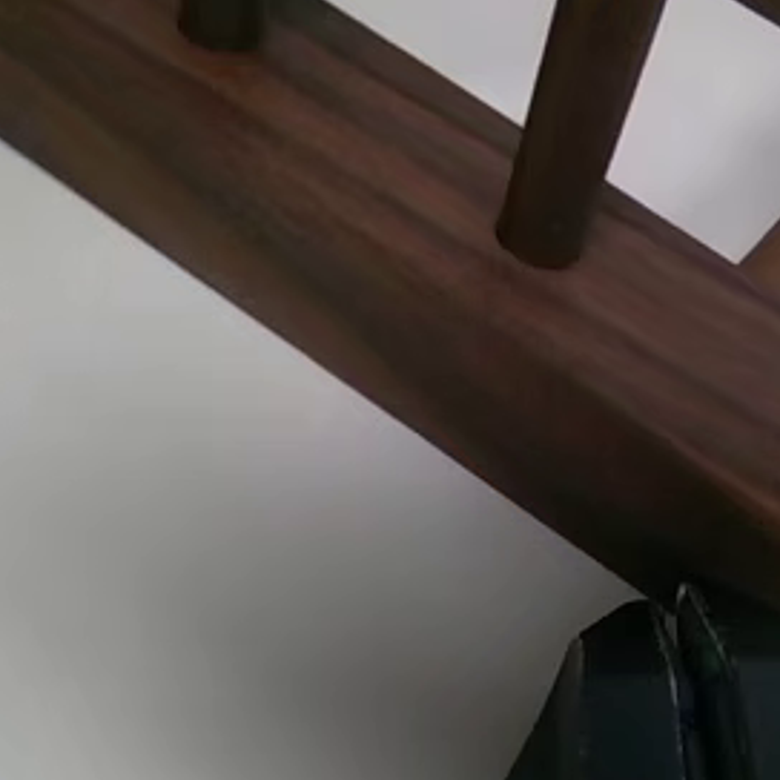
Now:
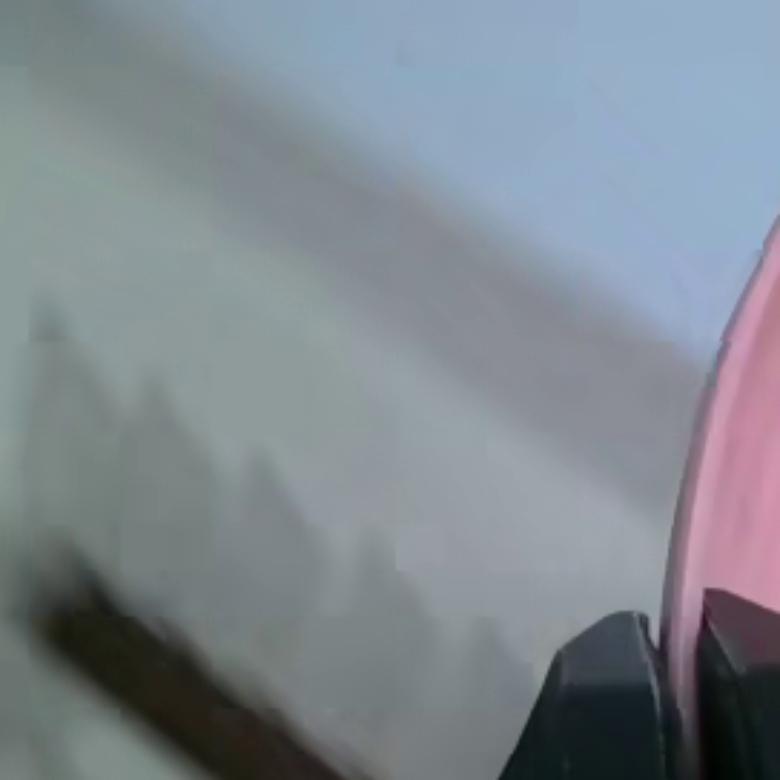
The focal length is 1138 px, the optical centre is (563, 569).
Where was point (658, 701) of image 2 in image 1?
on the gripper
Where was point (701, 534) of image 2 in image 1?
moved
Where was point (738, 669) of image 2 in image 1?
on the gripper
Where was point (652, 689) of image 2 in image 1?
on the gripper
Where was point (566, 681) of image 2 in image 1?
on the gripper
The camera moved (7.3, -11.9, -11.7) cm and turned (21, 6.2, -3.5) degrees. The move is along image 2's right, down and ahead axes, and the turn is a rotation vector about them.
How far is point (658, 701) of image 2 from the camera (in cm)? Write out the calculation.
Same point in image 1: it moves with the camera, so can't triangulate
Depth ≈ 7.7 cm
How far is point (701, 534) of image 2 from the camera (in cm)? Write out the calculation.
Same point in image 1: it moved, so can't triangulate
Depth ≈ 9.2 cm
